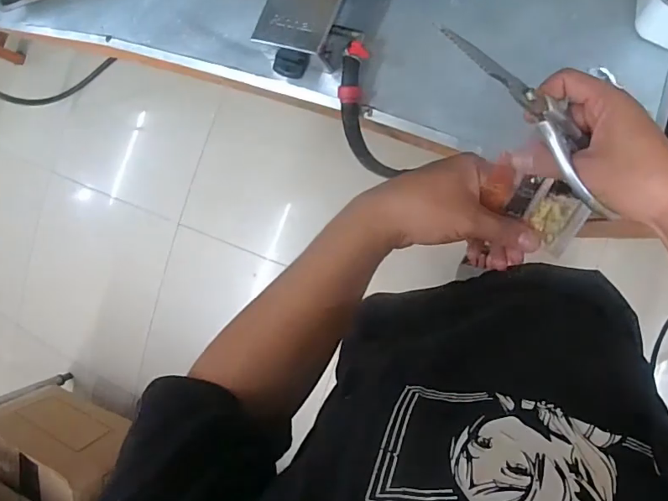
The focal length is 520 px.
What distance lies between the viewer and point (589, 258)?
1248mm

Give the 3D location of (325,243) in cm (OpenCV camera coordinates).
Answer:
(-0.6, -0.5, 39.0)

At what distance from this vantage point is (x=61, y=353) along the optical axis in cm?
165.6

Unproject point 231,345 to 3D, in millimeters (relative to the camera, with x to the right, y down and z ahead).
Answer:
(-77, 70, 377)

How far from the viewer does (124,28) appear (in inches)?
25.53

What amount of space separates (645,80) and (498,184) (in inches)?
11.79

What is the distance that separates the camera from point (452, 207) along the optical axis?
384mm

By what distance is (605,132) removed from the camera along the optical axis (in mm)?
304

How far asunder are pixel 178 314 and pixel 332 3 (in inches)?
48.34

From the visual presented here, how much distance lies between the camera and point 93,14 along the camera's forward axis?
2.170 ft

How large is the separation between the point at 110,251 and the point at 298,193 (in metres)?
0.67

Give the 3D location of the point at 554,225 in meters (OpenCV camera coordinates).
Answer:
(0.171, -0.021, 0.378)

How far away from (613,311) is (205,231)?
124.1 centimetres

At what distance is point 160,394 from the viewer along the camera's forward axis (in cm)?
35.7

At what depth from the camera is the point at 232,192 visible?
1488 millimetres

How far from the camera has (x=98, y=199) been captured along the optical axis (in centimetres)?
159.9

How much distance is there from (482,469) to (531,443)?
0.04 meters
